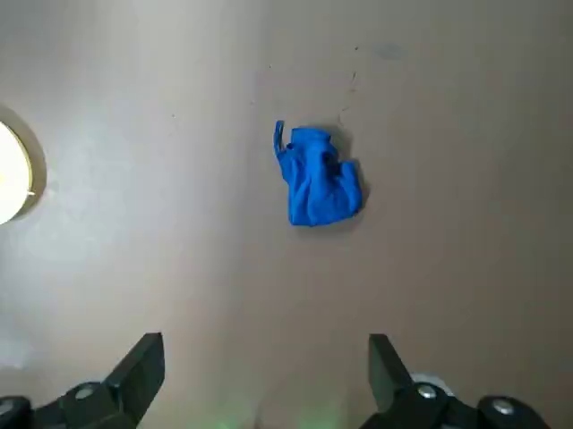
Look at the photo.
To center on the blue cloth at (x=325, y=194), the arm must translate right.
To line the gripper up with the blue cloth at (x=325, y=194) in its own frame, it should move 6.0 cm to the right and 4.6 cm up.
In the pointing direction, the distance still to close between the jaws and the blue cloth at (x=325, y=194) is 33.9 cm.
